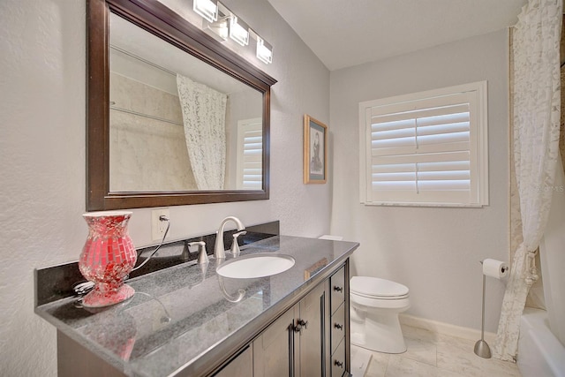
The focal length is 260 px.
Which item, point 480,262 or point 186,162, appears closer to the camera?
point 186,162

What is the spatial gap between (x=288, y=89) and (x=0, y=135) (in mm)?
1617

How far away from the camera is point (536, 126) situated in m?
1.55

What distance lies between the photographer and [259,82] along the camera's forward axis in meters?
1.61

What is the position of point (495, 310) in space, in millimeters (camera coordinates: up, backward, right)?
(-955, -2035, 1671)

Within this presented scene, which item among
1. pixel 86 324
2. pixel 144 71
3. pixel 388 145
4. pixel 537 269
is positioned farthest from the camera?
pixel 388 145

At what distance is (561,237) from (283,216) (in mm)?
1640

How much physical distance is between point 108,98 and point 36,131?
23 cm

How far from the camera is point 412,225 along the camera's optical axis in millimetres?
2330

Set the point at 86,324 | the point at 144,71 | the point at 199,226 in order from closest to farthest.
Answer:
the point at 86,324 → the point at 144,71 → the point at 199,226

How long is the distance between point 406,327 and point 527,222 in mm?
1282

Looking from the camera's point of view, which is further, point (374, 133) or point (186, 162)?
point (374, 133)

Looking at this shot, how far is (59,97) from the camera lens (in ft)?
2.52

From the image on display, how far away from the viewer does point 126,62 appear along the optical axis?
3.07ft

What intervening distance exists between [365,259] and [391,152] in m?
1.05

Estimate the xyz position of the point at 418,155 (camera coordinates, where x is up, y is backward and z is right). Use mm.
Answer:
(286, -2277, 1188)

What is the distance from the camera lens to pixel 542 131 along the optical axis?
59.1 inches

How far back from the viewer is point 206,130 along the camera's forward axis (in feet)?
4.14

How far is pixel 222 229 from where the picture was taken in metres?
1.23

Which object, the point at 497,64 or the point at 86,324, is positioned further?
the point at 497,64

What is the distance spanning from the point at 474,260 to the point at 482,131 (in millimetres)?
1041

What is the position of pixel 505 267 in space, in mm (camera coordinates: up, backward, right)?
(-563, -1862, 1598)

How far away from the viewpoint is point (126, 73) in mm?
936
